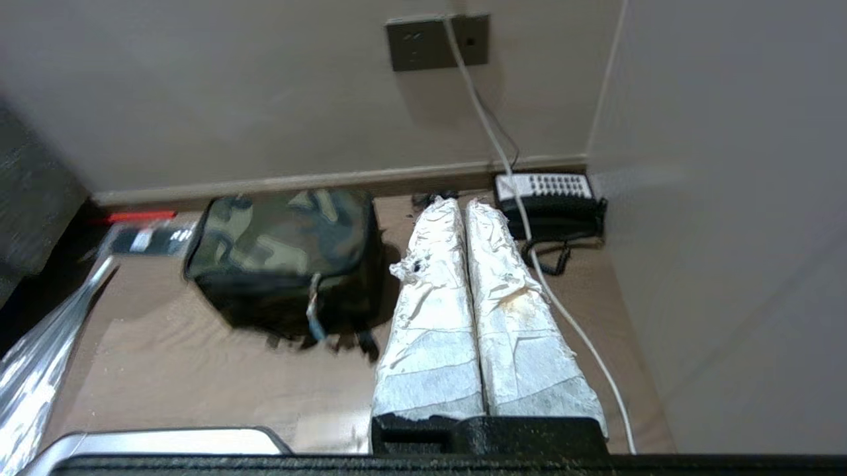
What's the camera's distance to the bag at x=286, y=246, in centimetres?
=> 71.7 centimetres.
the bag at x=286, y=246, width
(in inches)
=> 13.3 inches.
